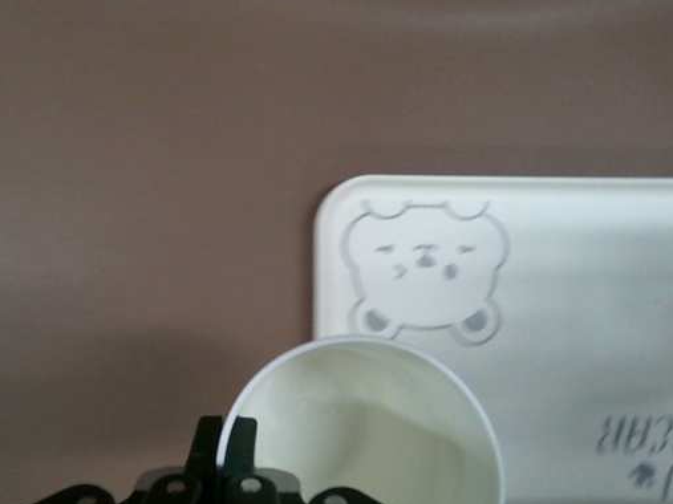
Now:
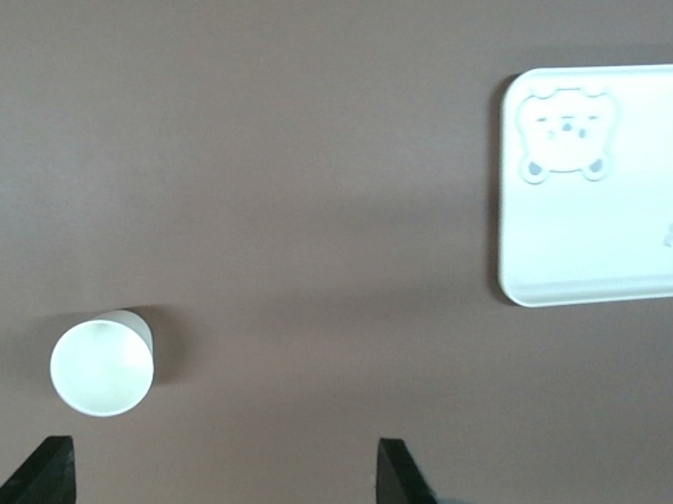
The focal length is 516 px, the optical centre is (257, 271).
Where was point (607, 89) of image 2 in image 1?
[488, 208]
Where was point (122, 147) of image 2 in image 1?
out of view
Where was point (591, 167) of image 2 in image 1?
[468, 323]
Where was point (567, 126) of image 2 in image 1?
[426, 260]
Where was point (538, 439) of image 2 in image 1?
out of view
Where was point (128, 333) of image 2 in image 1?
out of view
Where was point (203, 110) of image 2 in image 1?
out of view
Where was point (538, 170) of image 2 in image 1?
[381, 323]
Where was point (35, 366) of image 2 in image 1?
out of view
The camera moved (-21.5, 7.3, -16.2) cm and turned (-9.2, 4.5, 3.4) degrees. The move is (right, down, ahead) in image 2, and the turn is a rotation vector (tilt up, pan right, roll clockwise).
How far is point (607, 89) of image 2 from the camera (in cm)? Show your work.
In image 1: (488, 208)
Lens distortion: small
With the camera's turn undone = (488, 208) rotated by (9.2, -4.5, -3.4) degrees = (441, 112)
Shift in x = 441 − 607 = -166 px
Pixels from centre = 441 − 257 = 184 px
Depth = (focal length × move right − pixels from centre × move ahead) / shift = (516 × (-21.5) − 184 × (-16.2)) / (-166) = (-11094 − (-2980.8)) / (-166) = -8113.2 / (-166) = 48.9 cm
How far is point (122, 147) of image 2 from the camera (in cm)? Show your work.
In image 1: out of view, so can't triangulate
Estimated depth ≈ 44.9 cm
